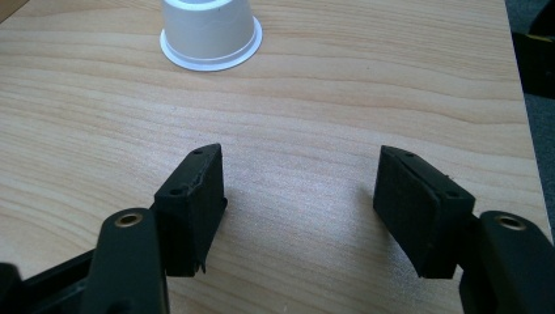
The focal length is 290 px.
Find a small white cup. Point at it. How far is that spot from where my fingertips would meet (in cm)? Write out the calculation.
Where the fingertips would meet: at (299, 173), depth ≈ 11.2 cm
Small white cup: at (211, 35), depth ≈ 12.8 cm
Forward = object depth - fingertip depth = 12.8 - 11.2 = 1.6 cm
Right of the fingertips ≈ -3.9 cm
Down from the fingertips ≈ -6.1 cm
Straight-line distance = √(forward² + right² + down²) = √(1.6² + (-3.9)² + (-6.1)²) = 7.4 cm
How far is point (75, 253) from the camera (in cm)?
9.7
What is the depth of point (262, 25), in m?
0.157
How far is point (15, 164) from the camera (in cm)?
11.4
